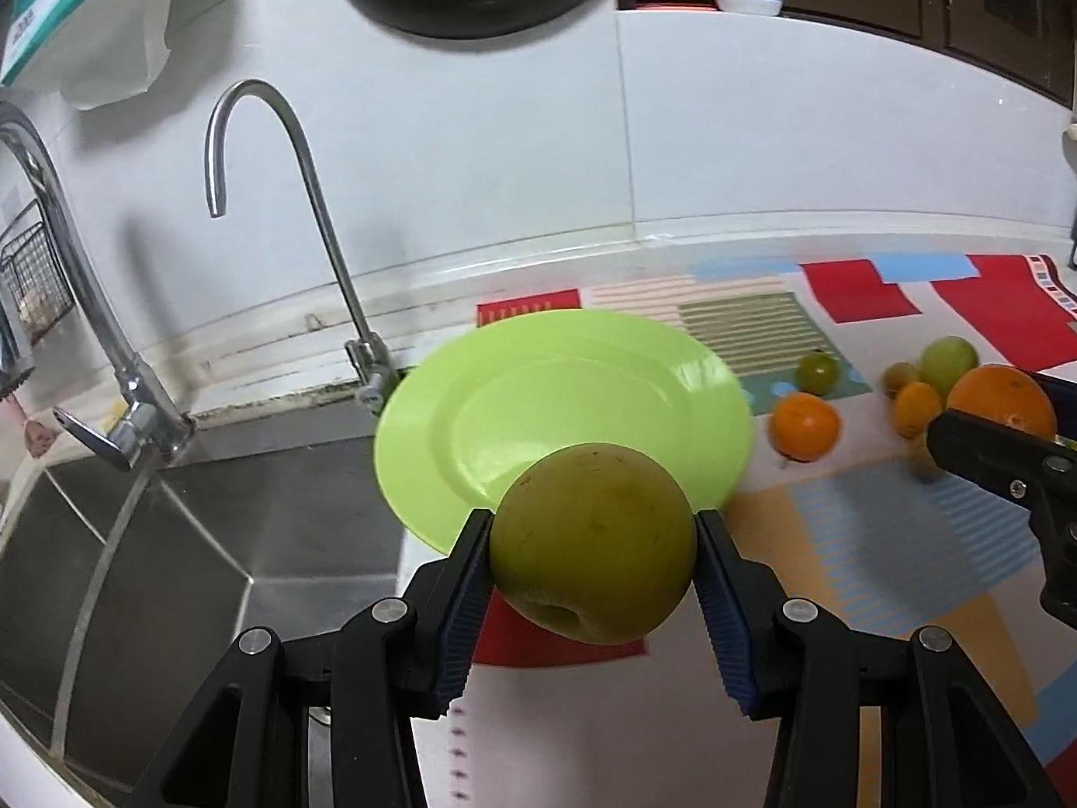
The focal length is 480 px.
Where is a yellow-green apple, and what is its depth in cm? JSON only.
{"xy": [593, 539], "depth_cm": 8.9}
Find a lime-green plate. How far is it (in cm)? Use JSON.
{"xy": [522, 400], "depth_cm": 30.2}
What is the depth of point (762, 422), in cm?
27.7
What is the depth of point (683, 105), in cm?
32.4
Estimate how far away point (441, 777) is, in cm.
13.4
